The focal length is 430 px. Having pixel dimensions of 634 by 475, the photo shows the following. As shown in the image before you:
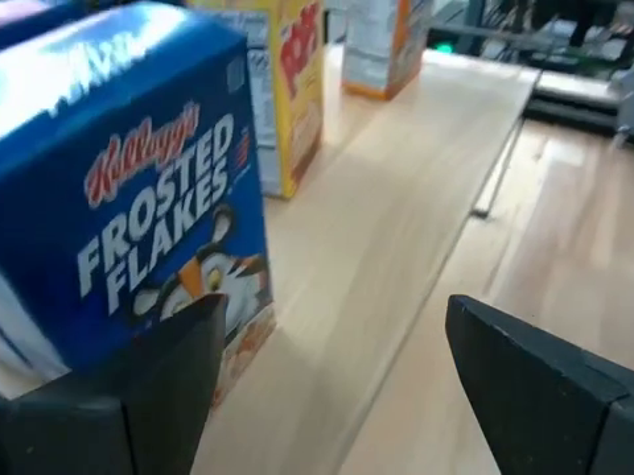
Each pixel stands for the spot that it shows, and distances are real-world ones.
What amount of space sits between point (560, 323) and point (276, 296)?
0.925 feet

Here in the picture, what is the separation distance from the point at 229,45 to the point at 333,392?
0.124 metres

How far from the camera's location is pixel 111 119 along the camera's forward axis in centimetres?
7.6

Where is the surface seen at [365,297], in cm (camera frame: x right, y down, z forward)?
(2.2, 2.7, 19.5)

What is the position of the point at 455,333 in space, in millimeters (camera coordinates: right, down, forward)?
(33, 23, 103)

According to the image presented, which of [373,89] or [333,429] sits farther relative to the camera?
[373,89]

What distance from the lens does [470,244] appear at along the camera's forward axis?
432 mm

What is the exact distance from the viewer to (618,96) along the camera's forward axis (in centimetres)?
63.4

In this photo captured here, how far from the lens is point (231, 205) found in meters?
0.120

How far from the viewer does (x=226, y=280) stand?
0.429 ft

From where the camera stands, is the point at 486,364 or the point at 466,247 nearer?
the point at 486,364

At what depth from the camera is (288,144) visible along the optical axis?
0.224 metres

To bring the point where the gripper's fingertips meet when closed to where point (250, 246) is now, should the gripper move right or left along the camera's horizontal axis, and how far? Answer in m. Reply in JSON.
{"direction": "left", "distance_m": 0.028}

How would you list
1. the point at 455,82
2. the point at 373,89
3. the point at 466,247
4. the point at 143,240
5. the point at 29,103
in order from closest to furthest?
the point at 29,103, the point at 143,240, the point at 373,89, the point at 455,82, the point at 466,247

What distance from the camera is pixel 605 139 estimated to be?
0.579 metres

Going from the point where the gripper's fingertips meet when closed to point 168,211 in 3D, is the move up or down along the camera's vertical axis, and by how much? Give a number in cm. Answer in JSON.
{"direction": "up", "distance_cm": 2.6}

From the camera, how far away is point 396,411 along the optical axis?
307 mm

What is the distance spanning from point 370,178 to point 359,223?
42mm

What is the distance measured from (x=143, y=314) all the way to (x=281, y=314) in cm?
9.1

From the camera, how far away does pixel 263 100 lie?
20.4cm

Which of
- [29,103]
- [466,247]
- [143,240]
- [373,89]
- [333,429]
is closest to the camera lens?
[29,103]

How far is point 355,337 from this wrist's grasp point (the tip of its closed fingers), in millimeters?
74

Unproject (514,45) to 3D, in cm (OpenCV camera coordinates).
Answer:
(117.3, -114.2, 257.4)

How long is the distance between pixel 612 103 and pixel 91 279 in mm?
732

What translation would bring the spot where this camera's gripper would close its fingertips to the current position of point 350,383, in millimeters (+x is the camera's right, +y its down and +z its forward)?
(7, 36, 55)

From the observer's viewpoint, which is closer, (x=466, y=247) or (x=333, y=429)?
(x=333, y=429)

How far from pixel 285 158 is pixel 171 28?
5.26 inches
